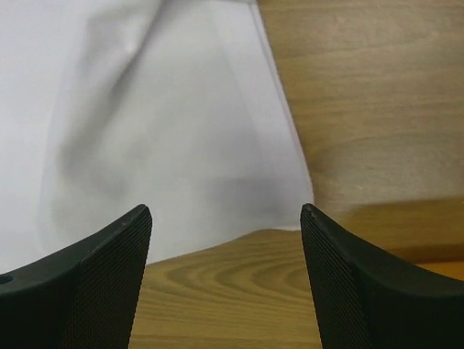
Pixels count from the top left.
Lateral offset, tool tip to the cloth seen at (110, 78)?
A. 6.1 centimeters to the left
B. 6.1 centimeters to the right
A.
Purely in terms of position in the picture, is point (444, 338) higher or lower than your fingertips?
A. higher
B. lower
B.
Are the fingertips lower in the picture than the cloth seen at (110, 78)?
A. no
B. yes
B.
